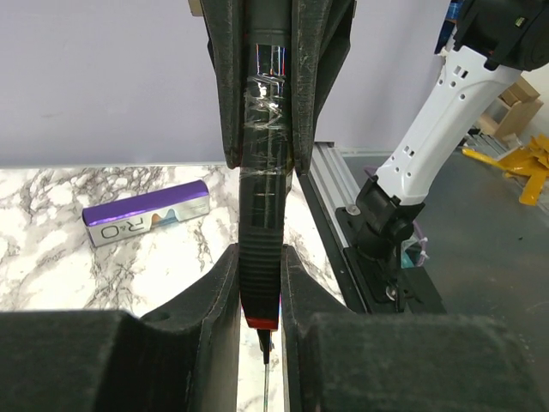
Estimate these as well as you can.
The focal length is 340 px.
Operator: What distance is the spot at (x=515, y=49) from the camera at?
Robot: 33.0 cm
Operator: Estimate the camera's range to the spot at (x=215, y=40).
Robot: 11.2 cm
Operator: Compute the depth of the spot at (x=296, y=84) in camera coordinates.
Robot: 11.2 cm
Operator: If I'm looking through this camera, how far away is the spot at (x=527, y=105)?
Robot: 210.5 cm
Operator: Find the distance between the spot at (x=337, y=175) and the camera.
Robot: 72.8 cm
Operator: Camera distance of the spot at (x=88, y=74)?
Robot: 56.4 cm
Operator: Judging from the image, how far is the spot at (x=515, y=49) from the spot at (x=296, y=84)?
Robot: 33.9 cm
